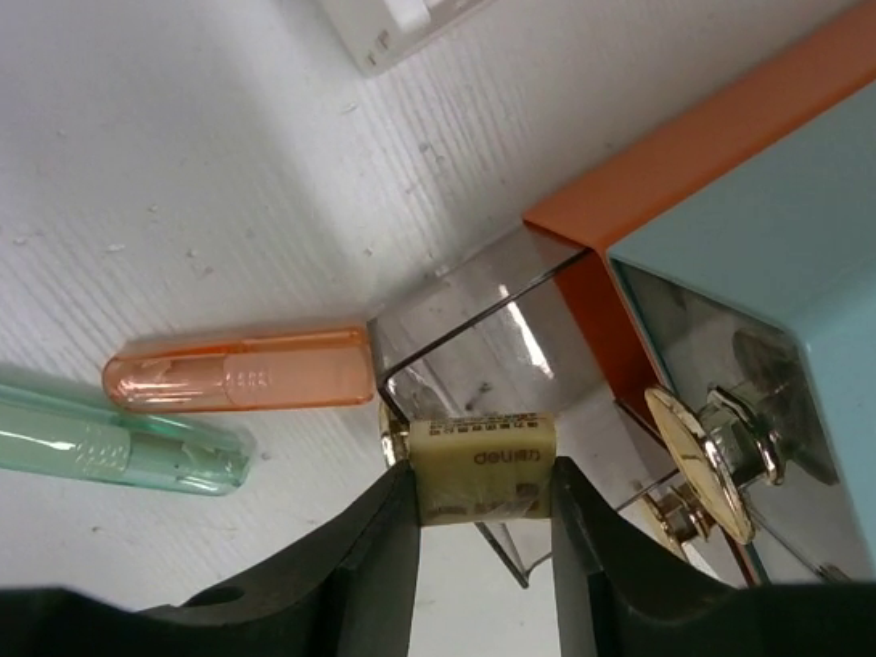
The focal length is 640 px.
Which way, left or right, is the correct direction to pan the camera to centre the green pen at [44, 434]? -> left
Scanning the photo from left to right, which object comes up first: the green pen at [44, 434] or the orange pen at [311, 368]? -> the green pen
